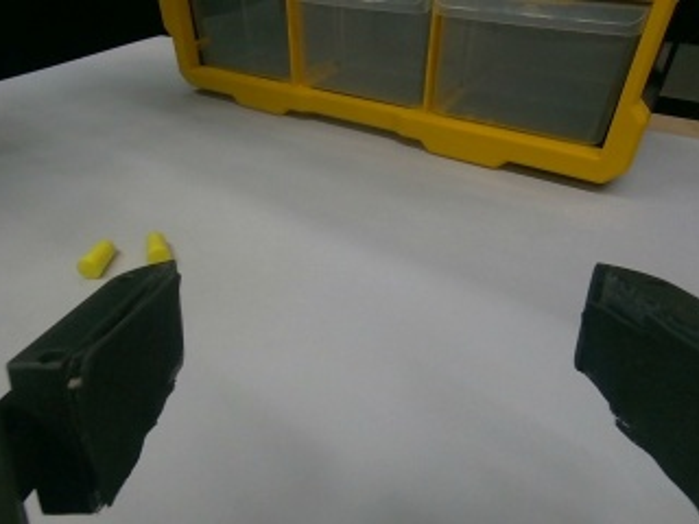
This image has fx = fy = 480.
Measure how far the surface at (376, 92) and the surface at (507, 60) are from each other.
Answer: 10.2 cm
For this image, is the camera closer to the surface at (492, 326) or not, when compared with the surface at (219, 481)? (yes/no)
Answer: no
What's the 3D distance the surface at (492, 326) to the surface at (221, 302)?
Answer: 12.9 cm
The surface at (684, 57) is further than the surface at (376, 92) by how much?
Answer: 102.1 cm
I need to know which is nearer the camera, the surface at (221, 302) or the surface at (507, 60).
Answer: the surface at (221, 302)
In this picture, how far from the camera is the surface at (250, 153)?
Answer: 36.0 cm
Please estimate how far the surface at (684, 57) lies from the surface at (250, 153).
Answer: 154.5 cm
